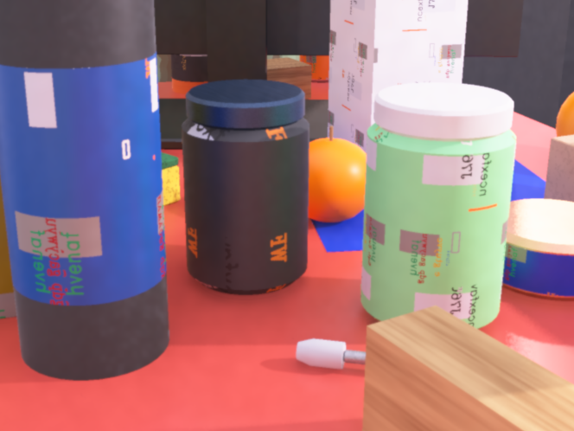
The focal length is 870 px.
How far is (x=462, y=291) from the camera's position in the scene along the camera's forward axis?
0.442 m

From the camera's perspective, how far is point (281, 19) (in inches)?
32.39

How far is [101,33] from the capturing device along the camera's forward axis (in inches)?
14.29

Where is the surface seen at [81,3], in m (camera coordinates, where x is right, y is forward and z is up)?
(-0.084, 0.355, 0.087)

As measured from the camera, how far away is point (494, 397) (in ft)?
0.997

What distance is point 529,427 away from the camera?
287 mm

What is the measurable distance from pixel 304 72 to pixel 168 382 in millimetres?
616

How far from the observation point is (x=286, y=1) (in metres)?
0.817

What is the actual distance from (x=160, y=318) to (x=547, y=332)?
20.5 centimetres

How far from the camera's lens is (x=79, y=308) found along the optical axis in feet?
1.316

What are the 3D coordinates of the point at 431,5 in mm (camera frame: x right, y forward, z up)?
(109, 655, 158)

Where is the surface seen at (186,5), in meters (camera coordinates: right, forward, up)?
(-0.095, 0.820, 0.199)

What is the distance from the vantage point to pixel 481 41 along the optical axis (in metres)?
0.825

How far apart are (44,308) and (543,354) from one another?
0.248 m

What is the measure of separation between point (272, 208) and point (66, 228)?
13.3 cm

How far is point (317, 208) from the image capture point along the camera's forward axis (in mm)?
591

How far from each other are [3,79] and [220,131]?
132 millimetres
